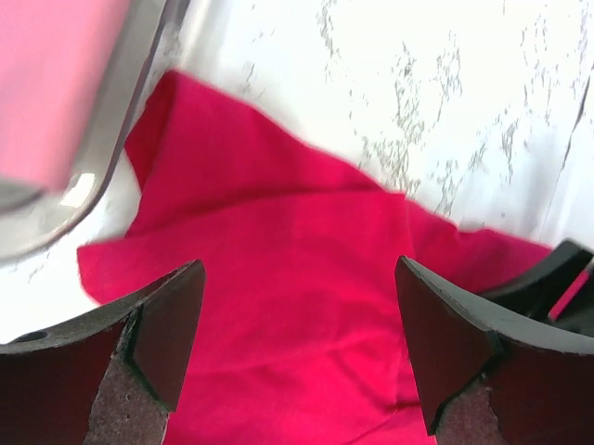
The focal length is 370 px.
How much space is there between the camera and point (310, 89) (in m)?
0.228

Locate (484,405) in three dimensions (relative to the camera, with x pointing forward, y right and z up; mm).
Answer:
(77, 39, -39)

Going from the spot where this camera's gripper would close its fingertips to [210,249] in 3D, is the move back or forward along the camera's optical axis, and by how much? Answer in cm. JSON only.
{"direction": "forward", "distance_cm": 5.0}

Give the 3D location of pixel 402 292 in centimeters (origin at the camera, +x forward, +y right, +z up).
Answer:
(13.9, 3.8, -2.6)

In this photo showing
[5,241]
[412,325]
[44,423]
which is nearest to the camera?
[44,423]

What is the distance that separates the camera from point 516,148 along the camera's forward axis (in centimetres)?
29.9

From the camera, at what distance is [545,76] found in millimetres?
303

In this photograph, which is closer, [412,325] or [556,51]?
[412,325]

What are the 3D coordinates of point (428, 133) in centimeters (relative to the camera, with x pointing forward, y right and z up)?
(26.4, 9.2, 6.6)

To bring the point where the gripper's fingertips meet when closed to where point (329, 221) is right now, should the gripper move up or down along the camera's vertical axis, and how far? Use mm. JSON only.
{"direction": "up", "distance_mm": 20}

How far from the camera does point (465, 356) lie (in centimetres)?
8.6

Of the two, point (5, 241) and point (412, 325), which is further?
point (5, 241)

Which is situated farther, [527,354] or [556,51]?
[556,51]

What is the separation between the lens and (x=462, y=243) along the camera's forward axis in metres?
0.271

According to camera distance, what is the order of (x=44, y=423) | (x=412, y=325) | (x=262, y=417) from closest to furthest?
(x=44, y=423) < (x=412, y=325) < (x=262, y=417)

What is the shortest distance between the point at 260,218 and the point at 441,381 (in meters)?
0.133

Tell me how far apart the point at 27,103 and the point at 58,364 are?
0.076 metres

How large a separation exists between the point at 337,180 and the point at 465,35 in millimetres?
157

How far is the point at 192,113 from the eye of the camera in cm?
18.5

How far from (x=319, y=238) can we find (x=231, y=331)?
74 millimetres

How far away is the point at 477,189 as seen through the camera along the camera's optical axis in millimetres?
287

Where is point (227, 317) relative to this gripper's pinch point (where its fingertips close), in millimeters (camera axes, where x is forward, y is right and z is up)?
(54, -40, -34)

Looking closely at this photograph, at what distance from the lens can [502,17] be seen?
11.02 inches

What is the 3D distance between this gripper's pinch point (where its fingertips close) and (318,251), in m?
0.072

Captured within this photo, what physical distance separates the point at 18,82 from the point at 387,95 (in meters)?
0.209

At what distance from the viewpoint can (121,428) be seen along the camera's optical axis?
0.268ft

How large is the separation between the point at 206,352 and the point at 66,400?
0.144 meters
